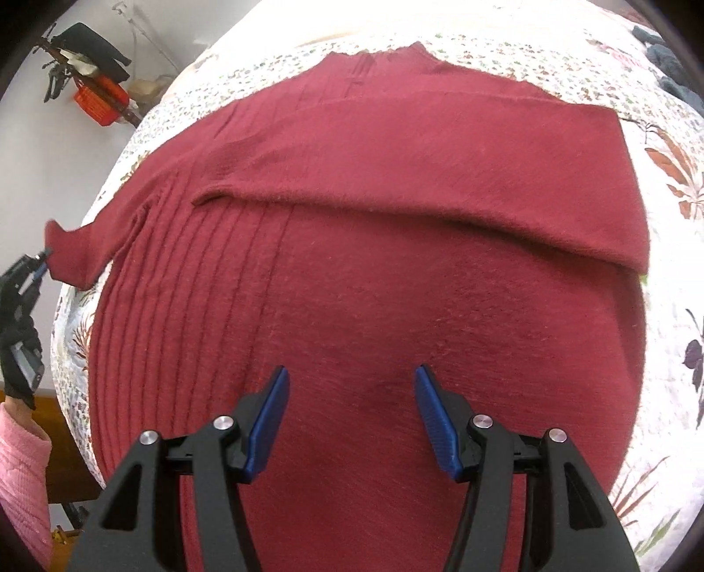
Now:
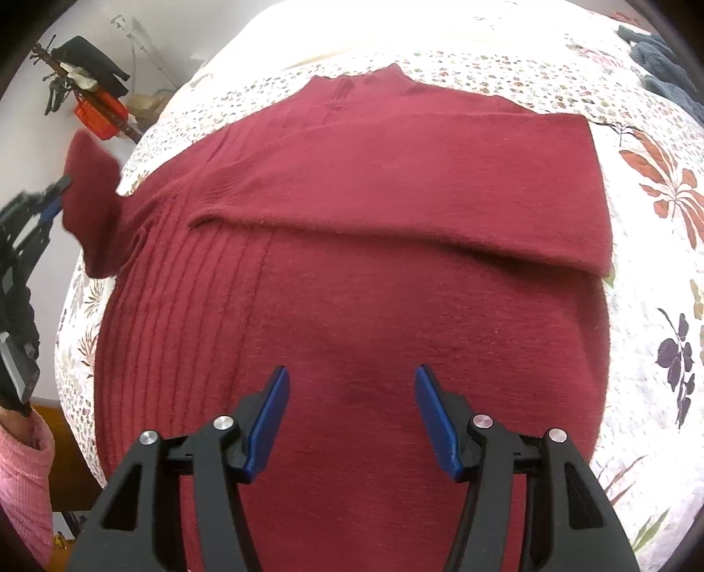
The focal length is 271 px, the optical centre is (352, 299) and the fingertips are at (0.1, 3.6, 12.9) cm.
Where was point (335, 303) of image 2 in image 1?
[365, 290]
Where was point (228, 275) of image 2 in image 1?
[238, 257]
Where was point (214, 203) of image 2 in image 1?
[221, 179]
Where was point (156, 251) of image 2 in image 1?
[156, 233]
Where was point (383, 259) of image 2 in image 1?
[421, 242]
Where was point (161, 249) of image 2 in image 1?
[161, 230]
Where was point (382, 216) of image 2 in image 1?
[418, 194]
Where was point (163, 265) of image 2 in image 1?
[164, 248]
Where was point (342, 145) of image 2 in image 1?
[367, 119]
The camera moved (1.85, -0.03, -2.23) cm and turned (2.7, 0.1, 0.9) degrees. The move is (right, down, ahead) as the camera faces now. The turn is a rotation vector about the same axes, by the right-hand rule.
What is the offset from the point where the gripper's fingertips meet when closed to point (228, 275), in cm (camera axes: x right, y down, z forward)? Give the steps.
Same point in image 1: (238, 257)
Lens distortion: too large to triangulate
Estimated depth: about 20.0 cm
Right of the camera: about -9.9 cm
Down from the camera: about -1.9 cm
Offset = (right, down, depth) - fingertips = (-9.9, -1.9, 20.0) - (0.1, 3.6, 12.9) = (-10.0, -5.5, 7.1) cm
Between the fingers? no
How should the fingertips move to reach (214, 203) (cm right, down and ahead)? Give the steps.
Same point in image 1: (221, 179)
Lens distortion: too large to triangulate
Estimated depth: about 23.6 cm
Right of the camera: about -14.0 cm
Down from the camera: about -9.7 cm
Offset = (right, down, depth) - fingertips = (-14.0, -9.7, 23.6) - (0.1, 3.6, 12.9) = (-14.1, -13.3, 10.7) cm
Between the fingers? no
